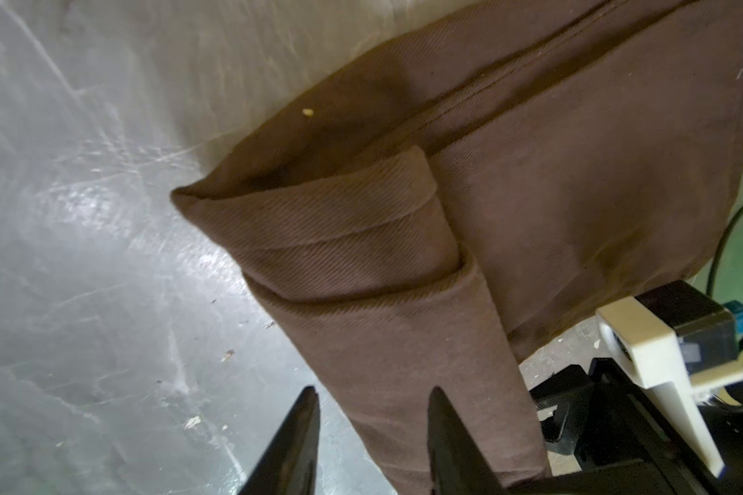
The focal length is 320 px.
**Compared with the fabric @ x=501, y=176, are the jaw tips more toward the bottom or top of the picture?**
Bottom

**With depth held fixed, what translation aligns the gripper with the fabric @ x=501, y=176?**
Right: 7.3 cm, up: 3.3 cm

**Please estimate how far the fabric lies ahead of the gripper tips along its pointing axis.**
10.3 cm

